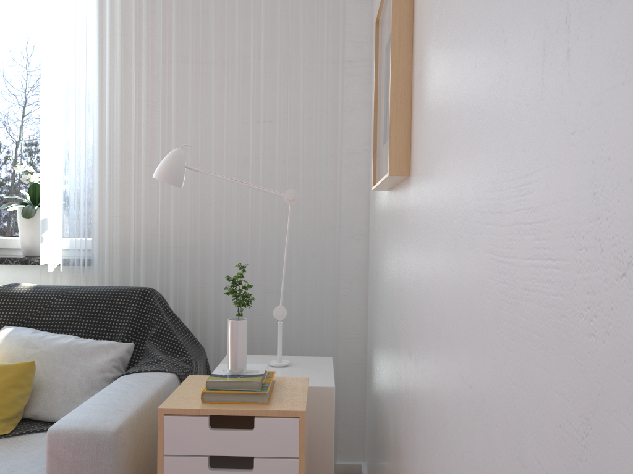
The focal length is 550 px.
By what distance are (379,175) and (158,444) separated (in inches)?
35.1

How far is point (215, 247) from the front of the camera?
2336 millimetres

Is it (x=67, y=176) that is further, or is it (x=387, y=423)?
(x=67, y=176)

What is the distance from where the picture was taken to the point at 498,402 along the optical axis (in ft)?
2.00

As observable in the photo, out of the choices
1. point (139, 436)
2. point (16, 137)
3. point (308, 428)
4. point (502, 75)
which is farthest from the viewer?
point (16, 137)

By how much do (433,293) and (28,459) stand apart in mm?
1174

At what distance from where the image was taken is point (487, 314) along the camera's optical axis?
2.15ft

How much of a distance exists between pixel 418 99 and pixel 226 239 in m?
1.33

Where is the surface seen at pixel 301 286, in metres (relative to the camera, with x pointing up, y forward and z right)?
(-0.17, 2.33, -0.06)

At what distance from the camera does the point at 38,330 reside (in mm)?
1957

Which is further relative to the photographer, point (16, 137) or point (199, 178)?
point (16, 137)

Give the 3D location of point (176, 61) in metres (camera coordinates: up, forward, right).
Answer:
(0.78, 2.31, -0.59)

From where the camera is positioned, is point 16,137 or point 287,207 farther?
point 16,137

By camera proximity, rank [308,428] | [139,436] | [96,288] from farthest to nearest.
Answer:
[96,288] → [308,428] → [139,436]

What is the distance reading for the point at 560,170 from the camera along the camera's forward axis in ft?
1.50

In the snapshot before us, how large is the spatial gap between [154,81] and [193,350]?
3.70 ft

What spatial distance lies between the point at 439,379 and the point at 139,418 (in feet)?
2.86

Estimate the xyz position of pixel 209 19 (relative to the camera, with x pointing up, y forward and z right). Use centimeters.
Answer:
(95, 228, -45)

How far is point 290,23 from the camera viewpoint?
230 cm

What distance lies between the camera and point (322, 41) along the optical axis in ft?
7.46

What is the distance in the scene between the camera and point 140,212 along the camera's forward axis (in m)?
2.30

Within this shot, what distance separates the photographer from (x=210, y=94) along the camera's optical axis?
229cm

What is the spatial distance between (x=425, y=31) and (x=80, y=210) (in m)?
1.74
